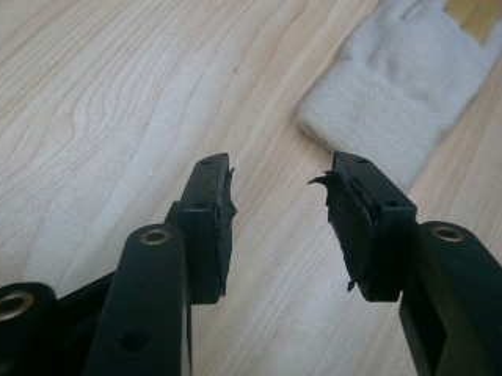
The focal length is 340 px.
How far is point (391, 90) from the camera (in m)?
0.197
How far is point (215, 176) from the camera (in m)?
0.091
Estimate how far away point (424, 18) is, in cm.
22.3
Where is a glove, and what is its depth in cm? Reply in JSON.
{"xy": [380, 110], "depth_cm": 19.2}
